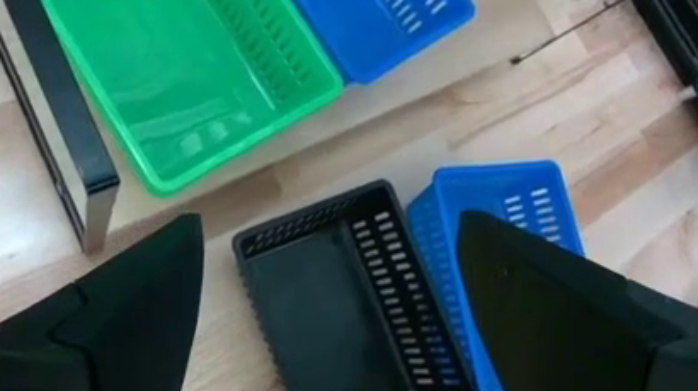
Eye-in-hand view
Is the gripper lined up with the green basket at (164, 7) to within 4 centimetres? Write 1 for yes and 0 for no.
0
